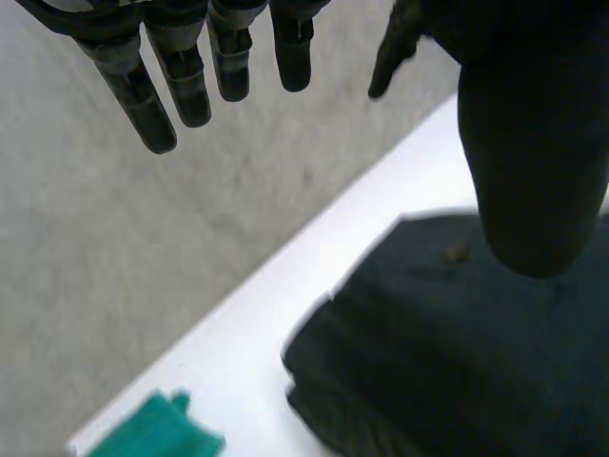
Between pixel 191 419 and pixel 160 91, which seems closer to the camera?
pixel 191 419

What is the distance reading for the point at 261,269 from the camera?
26.54 inches

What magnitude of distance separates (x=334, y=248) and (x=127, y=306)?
0.343 metres

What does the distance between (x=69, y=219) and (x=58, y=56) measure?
23.4 cm

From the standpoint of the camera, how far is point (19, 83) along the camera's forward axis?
0.514 m

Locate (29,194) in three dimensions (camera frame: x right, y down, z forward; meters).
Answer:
(-0.393, -0.053, 0.528)

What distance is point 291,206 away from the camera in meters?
0.708

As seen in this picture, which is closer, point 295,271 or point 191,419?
point 191,419

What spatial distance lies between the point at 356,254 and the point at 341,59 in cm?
44.2

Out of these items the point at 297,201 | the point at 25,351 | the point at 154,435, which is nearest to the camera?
the point at 154,435

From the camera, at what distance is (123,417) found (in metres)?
0.521

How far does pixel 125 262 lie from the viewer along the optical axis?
588mm

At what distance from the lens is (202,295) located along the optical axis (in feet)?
2.118

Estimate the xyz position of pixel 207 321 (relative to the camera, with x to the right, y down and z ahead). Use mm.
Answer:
(-163, 149, 622)

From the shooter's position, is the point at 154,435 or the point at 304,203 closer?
the point at 154,435

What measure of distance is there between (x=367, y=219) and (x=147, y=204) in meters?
0.350

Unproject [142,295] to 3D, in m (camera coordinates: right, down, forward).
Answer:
(-0.264, 0.103, 0.602)

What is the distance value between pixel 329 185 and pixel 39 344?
1.792ft

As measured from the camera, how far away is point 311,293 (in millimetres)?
479

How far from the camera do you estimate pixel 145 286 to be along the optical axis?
603mm

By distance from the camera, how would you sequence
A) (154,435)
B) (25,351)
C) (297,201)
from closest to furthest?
(154,435) < (25,351) < (297,201)

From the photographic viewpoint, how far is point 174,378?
516 mm

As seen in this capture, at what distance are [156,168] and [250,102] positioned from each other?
20.0 cm
